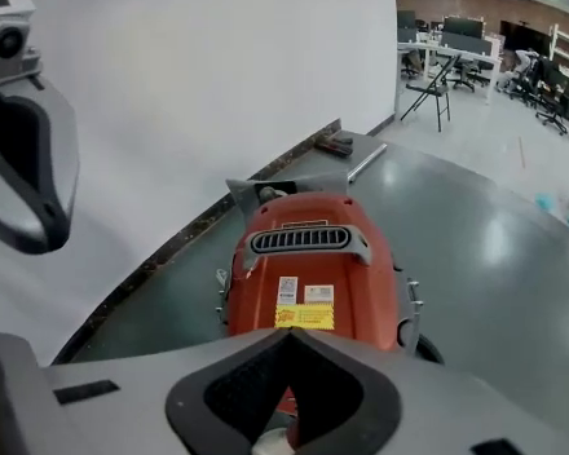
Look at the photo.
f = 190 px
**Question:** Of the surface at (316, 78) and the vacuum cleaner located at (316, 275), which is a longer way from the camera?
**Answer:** The surface at (316, 78)

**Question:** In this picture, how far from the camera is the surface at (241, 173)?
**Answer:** 97.9 cm

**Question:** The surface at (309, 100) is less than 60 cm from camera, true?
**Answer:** No

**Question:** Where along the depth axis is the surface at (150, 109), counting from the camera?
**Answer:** 56.9 cm

